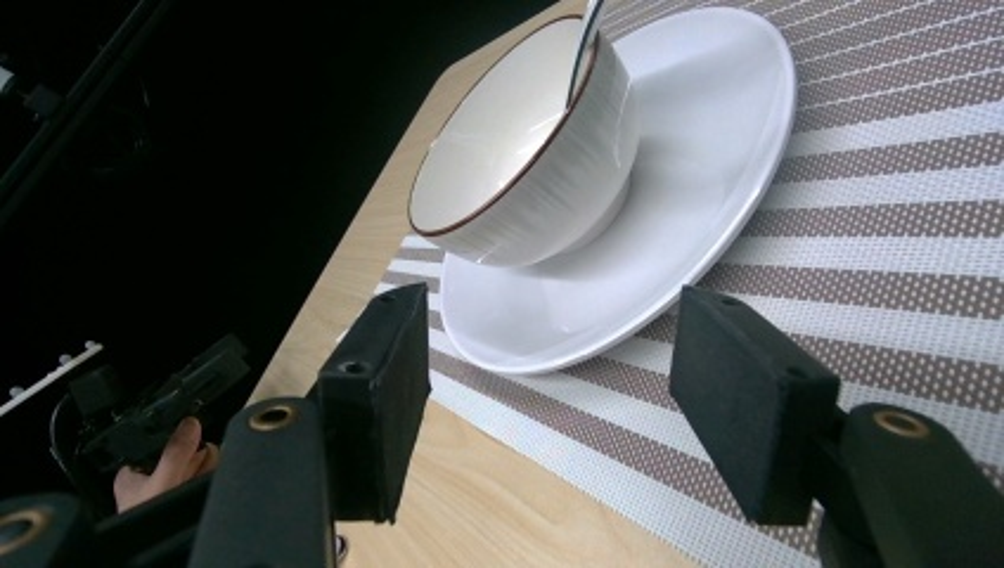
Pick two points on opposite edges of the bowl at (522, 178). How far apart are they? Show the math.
Physical span: about 9.7 cm
Edge pixels: (451, 247), (620, 62)
Span in pixels = sqrt((620 - 451)^2 + (247 - 62)^2) = 251 px
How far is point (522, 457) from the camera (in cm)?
21.2
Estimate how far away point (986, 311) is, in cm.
12.3
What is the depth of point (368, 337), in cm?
8.3
